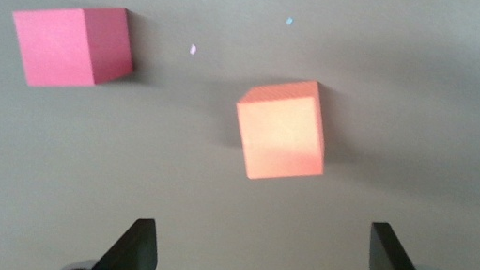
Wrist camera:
With respect to the pink block at (71, 47), the orange block at (278, 115) is positioned to the right in the frame.
The vertical direction in the picture that takes the pink block at (71, 47) to the orange block at (278, 115) is down.
